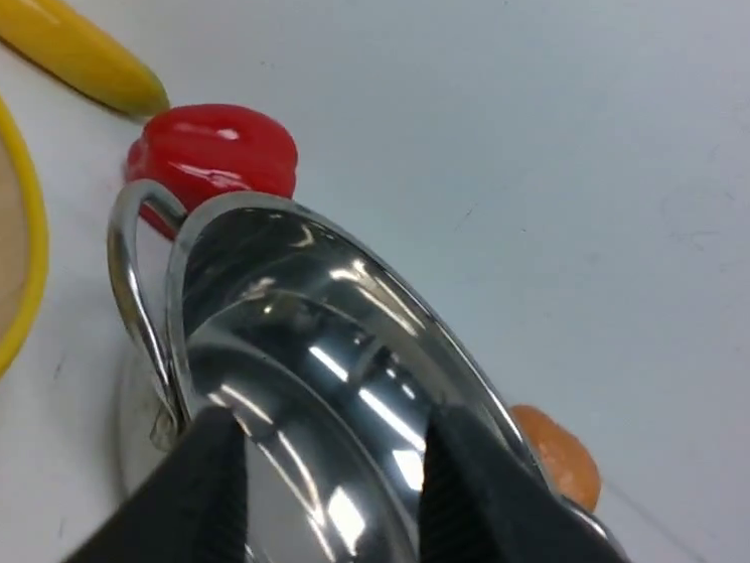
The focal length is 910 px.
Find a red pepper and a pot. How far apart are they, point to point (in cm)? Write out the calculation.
Red pepper: at (211, 150), depth ~ 47.9 cm
Pot: at (301, 341), depth ~ 48.6 cm
Offset across the image ~ 11.2 cm
Depth offset = 48.6 - 47.9 = 0.7 cm
Total distance = sqrt(offset across the image**2 + depth offset**2) = sqrt(11.2**2 + 0.7**2) = 11.2 cm
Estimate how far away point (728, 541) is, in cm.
87.6
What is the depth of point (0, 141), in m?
0.335
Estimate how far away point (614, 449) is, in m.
0.797
